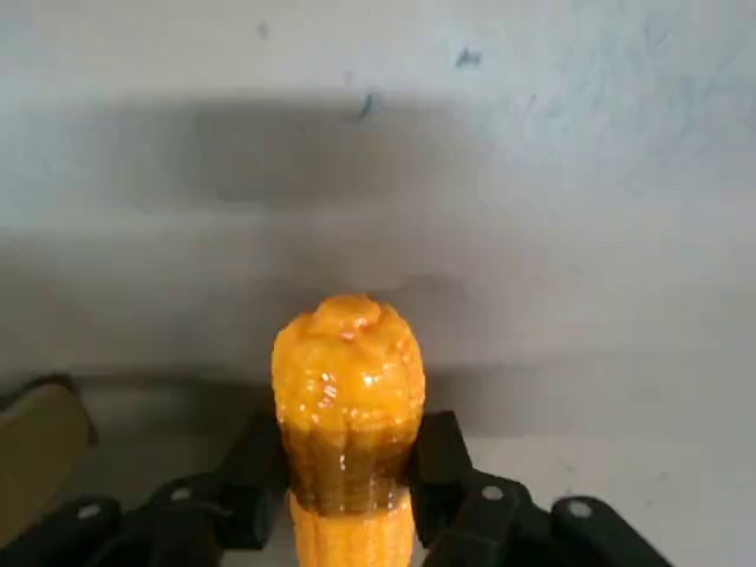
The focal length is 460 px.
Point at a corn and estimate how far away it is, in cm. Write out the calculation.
Pixel: (347, 365)
Edges: (281, 431), (417, 431)
Size in the image = 417 − 281 = 136 px
True size ≈ 3.7 cm
Depth = focal length × true size ÷ size in the image = 460 × 3.7 ÷ 136 = 12.5 cm
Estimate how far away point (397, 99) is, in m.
0.138
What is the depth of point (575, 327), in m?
0.162
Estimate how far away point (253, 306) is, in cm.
16.0
